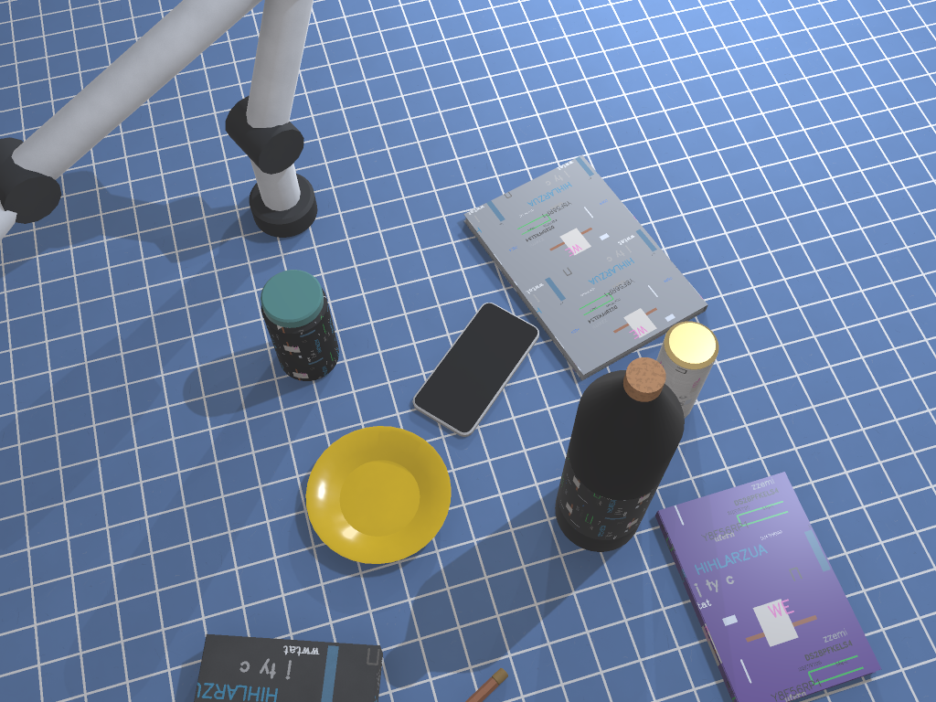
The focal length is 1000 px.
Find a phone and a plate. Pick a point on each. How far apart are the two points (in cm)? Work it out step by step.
Phone: at (475, 369), depth: about 109.0 cm
Plate: at (378, 494), depth: about 102.7 cm
Offset in the image plane: about 16.3 cm
Depth offset = 109.0 - 102.7 = 6.3 cm
Total distance = sqrt(offset in the image plane^2 + depth offset^2) = sqrt(16.3^2 + 6.3^2) = 17.5 cm
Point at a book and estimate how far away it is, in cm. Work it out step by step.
Location: (765, 592)
Edges: (725, 490), (810, 693)
Span in pixels = sqrt((810 - 725)^2 + (693 - 490)^2) = 220 px
True span: about 20.5 cm
Distance = focal length * true span / span in pixels = 1000 * 20.5 / 220 = 93.2 cm
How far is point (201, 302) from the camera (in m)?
1.14
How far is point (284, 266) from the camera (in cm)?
116.3
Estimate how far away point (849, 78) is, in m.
1.30
